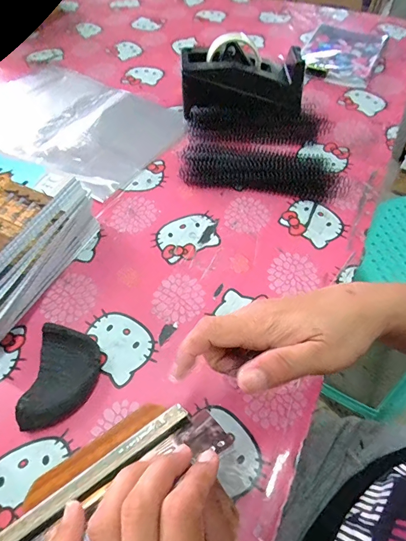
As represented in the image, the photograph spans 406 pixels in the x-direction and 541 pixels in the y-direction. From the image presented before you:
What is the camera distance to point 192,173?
541 millimetres

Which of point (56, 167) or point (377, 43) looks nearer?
point (56, 167)

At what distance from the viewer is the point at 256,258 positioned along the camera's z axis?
1.532 feet

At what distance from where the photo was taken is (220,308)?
1.401ft

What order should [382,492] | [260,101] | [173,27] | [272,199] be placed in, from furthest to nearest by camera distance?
[173,27] > [260,101] > [272,199] > [382,492]

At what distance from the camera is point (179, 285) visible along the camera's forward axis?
0.445 m

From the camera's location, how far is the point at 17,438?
0.347m

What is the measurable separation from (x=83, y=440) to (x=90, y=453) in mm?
21

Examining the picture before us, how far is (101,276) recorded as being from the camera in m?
0.453

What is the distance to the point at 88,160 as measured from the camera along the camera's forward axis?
0.585m

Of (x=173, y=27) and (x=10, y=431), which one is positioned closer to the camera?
(x=10, y=431)

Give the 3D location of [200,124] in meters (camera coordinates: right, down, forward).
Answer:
(-0.004, -0.245, 0.605)

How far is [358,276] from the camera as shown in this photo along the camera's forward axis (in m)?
0.740

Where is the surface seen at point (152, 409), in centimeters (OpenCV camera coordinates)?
(-5.0, 13.7, 35.7)

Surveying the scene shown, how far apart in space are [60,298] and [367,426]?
41.0 cm

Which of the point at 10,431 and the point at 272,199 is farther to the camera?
the point at 272,199

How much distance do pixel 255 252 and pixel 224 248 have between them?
1.60 inches

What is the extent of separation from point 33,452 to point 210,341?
235 mm

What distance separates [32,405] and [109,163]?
0.389 meters

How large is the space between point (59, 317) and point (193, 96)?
0.409m

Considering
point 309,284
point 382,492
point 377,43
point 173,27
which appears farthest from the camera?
point 173,27

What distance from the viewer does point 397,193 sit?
1.693 m

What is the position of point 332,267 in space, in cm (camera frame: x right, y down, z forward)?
(16.4, -0.3, 45.5)
